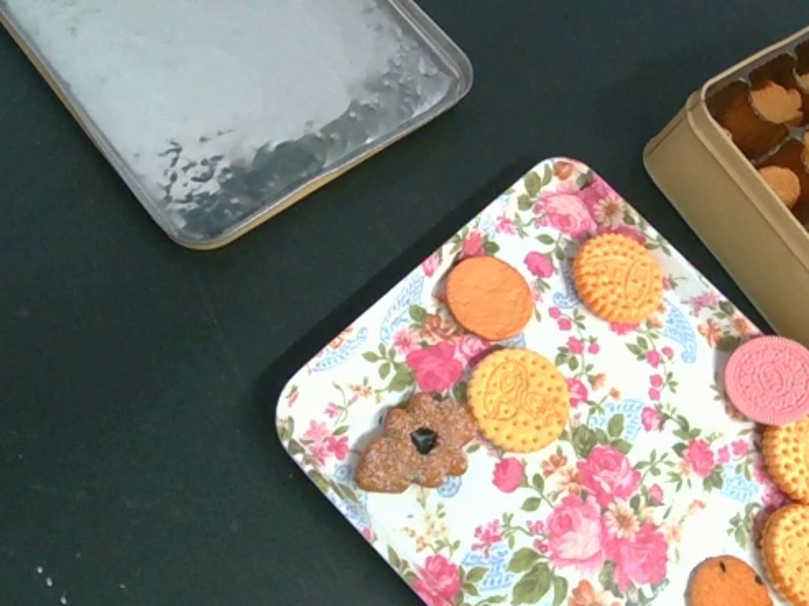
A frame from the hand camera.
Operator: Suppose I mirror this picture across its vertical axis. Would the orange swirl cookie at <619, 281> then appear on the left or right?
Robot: left
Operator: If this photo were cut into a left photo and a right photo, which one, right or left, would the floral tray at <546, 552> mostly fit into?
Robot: right
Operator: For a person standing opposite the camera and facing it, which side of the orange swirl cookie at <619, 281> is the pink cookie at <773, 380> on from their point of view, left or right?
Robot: left
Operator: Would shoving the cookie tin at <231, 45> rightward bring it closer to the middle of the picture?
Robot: yes
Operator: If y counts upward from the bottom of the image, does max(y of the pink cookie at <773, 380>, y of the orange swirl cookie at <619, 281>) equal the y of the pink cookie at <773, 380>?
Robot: no
